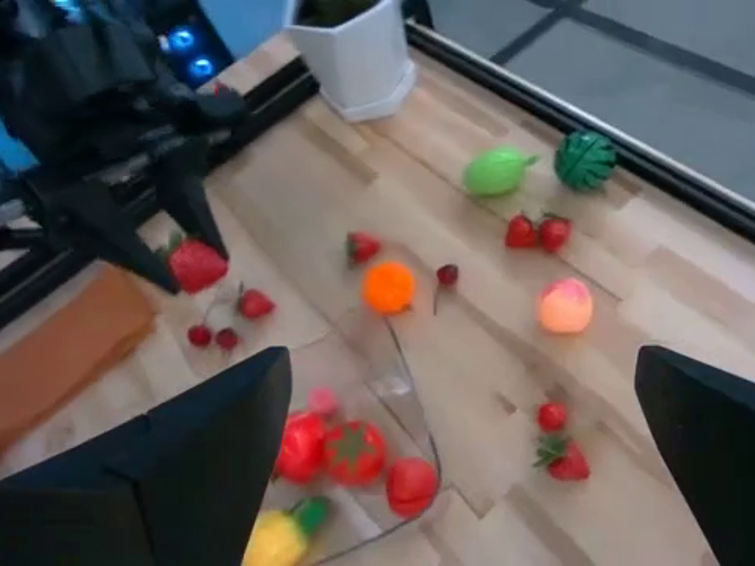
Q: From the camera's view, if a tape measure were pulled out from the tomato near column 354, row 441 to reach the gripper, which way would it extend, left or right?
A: right
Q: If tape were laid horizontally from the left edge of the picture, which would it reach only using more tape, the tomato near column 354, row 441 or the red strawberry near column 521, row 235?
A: the red strawberry
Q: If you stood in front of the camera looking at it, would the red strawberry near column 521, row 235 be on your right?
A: no
